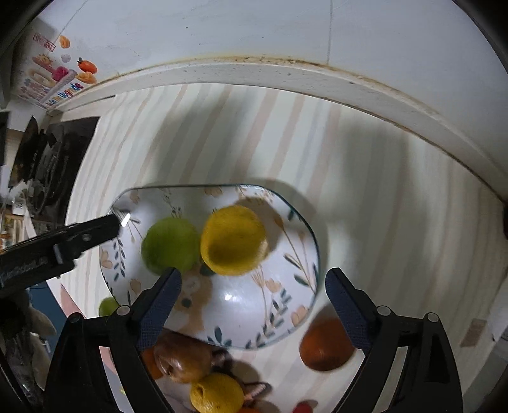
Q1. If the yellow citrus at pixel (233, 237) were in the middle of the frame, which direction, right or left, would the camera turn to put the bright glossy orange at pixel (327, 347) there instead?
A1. right

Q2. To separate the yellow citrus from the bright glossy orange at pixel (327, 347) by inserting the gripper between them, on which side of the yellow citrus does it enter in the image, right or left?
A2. right

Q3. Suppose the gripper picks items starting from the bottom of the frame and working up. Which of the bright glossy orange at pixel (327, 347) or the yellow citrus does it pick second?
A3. the yellow citrus

